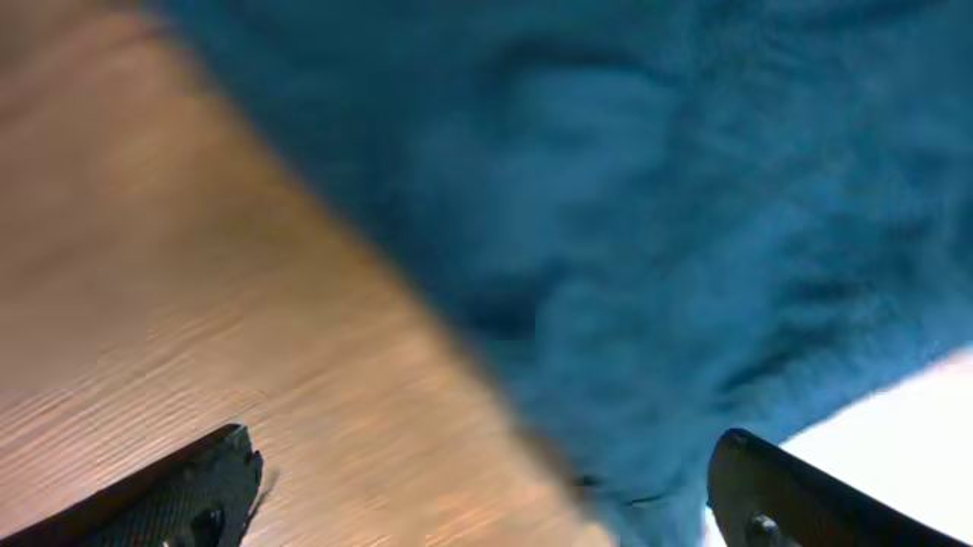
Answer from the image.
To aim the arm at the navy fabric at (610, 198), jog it 4 cm right and 3 cm up.
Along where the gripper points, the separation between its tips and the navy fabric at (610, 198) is 9 cm.
